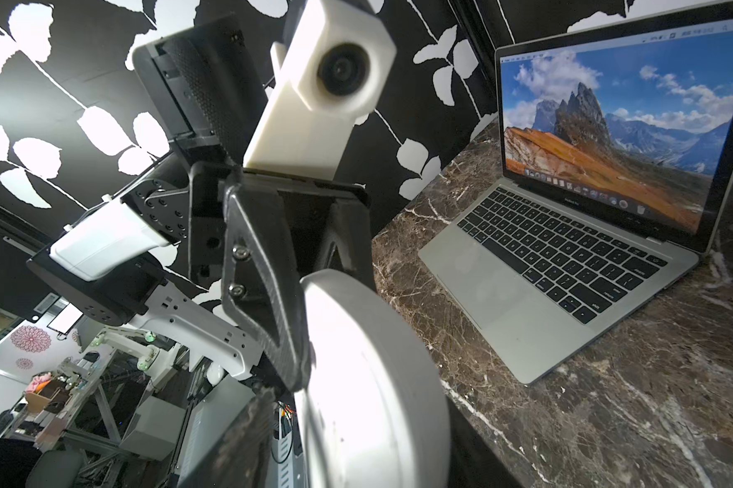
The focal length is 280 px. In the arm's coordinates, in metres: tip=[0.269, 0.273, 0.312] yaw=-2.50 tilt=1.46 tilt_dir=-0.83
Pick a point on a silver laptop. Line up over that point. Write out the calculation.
Silver laptop: at (624, 100)
Going straight down, the gripper lands at: (347, 405)
Error right in the picture ~ 0.252 m
Error up in the picture ~ 0.277 m
Picture right, in the arm's axes = (cos(yaw), sin(yaw)) = (cos(-2.50), sin(-2.50)) = (-0.801, -0.598)
Picture up, in the arm's axes = (-sin(yaw), cos(yaw)) = (0.598, -0.801)
Move = error right * picture right + error up * picture up = 0.252 * (-0.801, -0.598) + 0.277 * (0.598, -0.801) = (-0.036, -0.373) m
New position = tip + move = (0.269, 0.273) + (-0.036, -0.373) = (0.233, -0.100) m
Distance to move = sqrt((-0.036)**2 + (-0.373)**2) = 0.375 m
Lined up before moving (within 0.02 m)? 0.375 >= 0.02, so no
